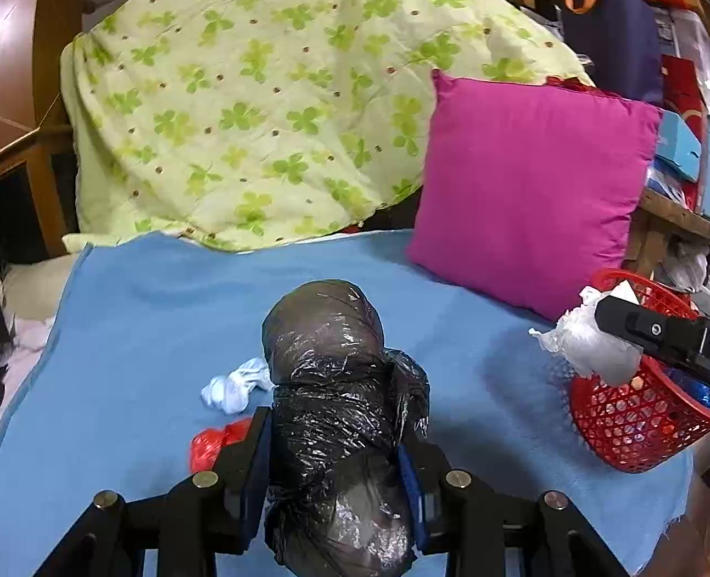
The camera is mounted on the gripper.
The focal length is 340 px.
Camera-to-pixel x=502, y=484 range (cm)? Number only.
23.9
Calculate the distance from pixel x=230, y=112 to pixel x=539, y=435. (Unit: cm) Number only.
102.8
how much further is pixel x=230, y=112 than pixel x=447, y=123 from the cam
(Unit: cm) Number only.
34.8
Find out if pixel x=370, y=139 is farther than 40 cm from the camera
Yes.
What's the distance between pixel x=370, y=139 and pixel x=447, y=123 (cm)? Number only.
40.2
